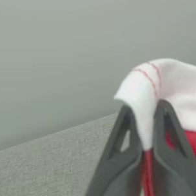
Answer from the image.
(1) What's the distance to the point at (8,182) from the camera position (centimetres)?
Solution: Roughly 27.7 cm.
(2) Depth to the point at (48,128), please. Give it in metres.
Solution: Roughly 0.666 m.
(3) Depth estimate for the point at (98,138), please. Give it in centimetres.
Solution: Roughly 28.7 cm.
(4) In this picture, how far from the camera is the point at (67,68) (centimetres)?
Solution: Roughly 58.1 cm.
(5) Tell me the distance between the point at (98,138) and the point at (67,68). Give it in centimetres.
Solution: Roughly 31.1 cm.
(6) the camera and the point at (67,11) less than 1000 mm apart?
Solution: Yes.
